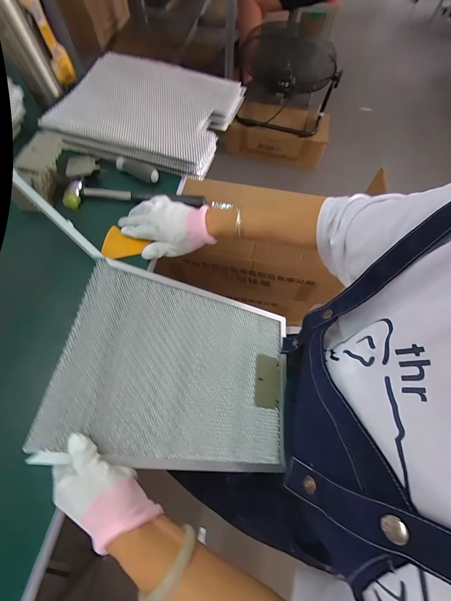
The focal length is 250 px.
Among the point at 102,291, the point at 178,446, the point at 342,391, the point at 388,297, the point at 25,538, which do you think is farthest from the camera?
the point at 25,538

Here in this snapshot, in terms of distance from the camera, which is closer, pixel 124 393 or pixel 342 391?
pixel 342 391

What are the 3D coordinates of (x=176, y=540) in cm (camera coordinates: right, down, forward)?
(-4.8, 23.6, 24.8)

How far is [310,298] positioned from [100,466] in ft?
2.250

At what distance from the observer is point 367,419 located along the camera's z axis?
20.3 cm

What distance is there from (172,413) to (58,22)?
2.161 metres

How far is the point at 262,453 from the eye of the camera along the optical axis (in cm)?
38.1

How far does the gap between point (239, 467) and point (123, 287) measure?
0.311 m

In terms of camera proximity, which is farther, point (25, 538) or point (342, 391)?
point (25, 538)

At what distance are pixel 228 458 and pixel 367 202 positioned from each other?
394mm

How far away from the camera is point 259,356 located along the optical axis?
17.60 inches

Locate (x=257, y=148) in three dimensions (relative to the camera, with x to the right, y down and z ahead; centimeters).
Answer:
(18.8, -88.8, 147.8)

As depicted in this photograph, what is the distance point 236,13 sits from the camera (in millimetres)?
1500

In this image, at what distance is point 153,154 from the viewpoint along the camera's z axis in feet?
1.545

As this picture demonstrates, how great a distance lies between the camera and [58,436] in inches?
11.29

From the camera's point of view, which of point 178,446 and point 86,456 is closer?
point 86,456

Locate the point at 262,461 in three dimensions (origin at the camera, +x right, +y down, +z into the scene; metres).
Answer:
(0.055, 0.239, 0.375)

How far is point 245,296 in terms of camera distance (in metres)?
0.829

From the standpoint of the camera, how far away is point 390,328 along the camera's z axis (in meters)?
0.221

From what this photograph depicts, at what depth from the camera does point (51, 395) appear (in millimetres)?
303

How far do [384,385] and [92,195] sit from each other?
0.513 m

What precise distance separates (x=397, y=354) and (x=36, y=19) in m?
0.835

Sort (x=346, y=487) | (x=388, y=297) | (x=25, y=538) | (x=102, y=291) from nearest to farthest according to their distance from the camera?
1. (x=346, y=487)
2. (x=388, y=297)
3. (x=102, y=291)
4. (x=25, y=538)
